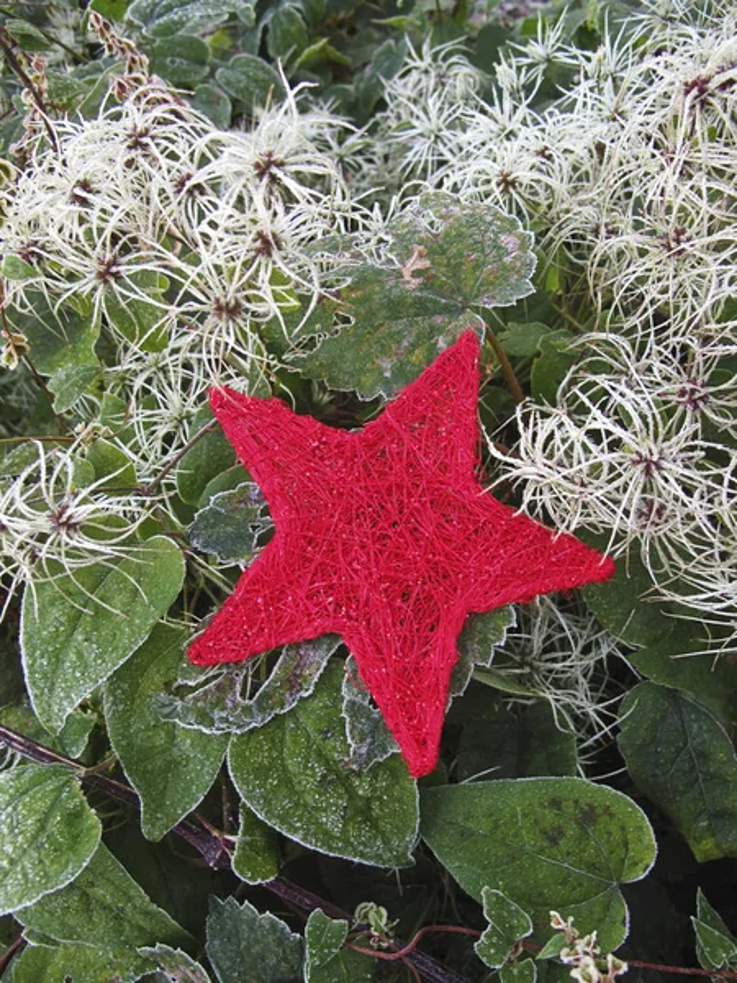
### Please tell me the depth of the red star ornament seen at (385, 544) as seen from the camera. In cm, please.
About 40.6 cm.

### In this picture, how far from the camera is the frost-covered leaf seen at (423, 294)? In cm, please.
Maybe 43.4 cm.

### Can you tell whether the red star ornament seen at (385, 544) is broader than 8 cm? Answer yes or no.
Yes

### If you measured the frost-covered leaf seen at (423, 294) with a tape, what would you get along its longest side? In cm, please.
Estimated 7.4 cm.

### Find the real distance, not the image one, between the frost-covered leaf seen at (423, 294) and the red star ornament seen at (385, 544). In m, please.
0.080 m or so.

